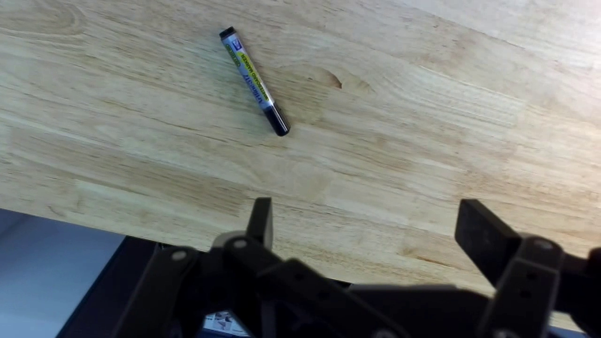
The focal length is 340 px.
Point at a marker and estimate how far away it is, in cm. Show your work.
Location: (255, 80)
Edges: (225, 29), (284, 135)
Size in the image = √((284 - 225)² + (135 - 29)²) = 121 px
Real size ≈ 12.8 cm
Depth = focal length · real size / size in the image = 340 · 12.8 / 121 = 36.0 cm
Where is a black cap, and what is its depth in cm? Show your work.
Location: (277, 120)
Edges: (270, 106), (286, 134)
Size in the image = √((286 - 270)² + (134 - 106)²) = 32 px
Real size ≈ 3.7 cm
Depth = focal length · real size / size in the image = 340 · 3.7 / 32 = 39.3 cm
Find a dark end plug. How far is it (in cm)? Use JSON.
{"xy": [227, 33], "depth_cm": 35.1}
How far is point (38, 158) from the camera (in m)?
0.42
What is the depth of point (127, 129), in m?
0.41
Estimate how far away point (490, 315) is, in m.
0.08
